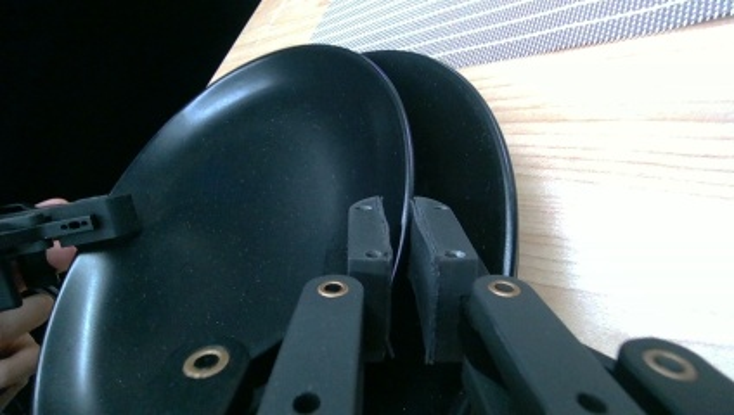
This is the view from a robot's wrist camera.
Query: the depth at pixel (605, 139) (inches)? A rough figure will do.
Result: 5
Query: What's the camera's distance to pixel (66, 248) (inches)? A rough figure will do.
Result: 9
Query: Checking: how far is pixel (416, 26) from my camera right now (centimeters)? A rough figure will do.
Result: 24
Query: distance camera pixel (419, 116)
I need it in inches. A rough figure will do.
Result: 5
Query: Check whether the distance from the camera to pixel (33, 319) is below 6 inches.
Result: nope
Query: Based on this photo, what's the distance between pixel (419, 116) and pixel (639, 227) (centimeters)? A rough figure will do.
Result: 8
